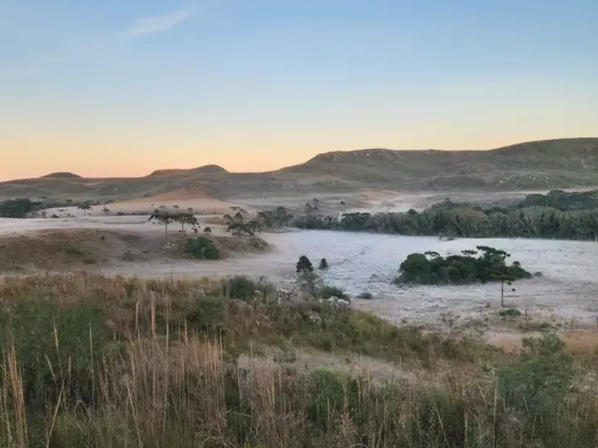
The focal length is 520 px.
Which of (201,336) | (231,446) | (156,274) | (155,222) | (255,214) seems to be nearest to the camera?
(231,446)

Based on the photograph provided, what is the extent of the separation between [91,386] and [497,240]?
31.5 meters

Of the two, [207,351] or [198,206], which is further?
[198,206]

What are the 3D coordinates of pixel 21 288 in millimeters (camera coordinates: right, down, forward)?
(-6337, 1474, 11400)

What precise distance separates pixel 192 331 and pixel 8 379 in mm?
4734

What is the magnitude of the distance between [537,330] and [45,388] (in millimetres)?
12219

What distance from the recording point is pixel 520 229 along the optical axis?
36.3m

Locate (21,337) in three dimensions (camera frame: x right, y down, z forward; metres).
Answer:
(-3.27, 1.35, 5.89)

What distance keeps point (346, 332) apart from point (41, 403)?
284 inches

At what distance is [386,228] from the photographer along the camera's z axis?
4121 centimetres

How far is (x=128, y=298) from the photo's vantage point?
1148 cm

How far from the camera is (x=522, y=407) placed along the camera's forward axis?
18.5 feet

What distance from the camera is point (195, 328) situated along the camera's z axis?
1036cm

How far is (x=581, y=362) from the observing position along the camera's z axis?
30.5 ft

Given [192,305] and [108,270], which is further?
[108,270]

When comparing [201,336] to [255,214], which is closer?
[201,336]

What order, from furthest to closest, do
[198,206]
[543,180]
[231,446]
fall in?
[543,180] → [198,206] → [231,446]

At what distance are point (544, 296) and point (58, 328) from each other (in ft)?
54.8

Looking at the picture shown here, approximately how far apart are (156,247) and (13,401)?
22832 millimetres

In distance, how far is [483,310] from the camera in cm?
1636

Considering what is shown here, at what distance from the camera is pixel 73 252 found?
24.3m

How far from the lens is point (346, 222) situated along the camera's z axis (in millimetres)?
44437

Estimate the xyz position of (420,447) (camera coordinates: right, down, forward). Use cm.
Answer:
(114, 212, 501)
